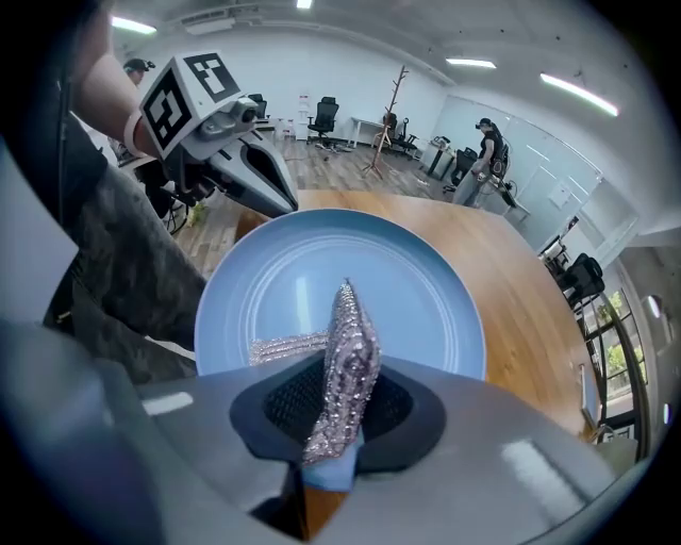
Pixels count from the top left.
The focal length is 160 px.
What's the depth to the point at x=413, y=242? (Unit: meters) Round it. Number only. 0.2
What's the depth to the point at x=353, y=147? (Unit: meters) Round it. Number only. 3.4
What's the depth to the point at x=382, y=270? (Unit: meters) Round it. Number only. 0.2
